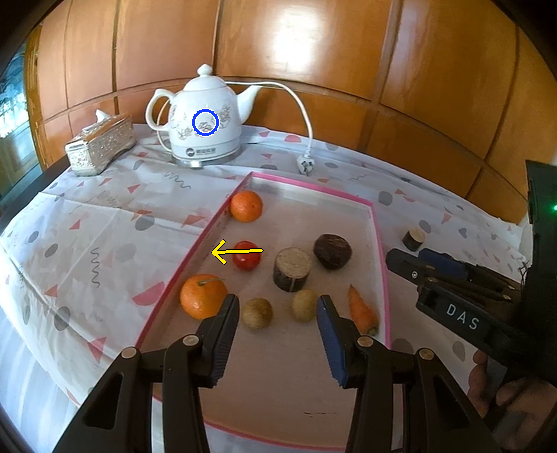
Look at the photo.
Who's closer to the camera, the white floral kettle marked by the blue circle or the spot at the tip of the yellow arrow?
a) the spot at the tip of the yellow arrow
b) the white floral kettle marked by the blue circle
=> a
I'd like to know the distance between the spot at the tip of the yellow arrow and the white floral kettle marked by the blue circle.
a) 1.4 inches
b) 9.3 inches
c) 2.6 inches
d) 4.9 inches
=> b
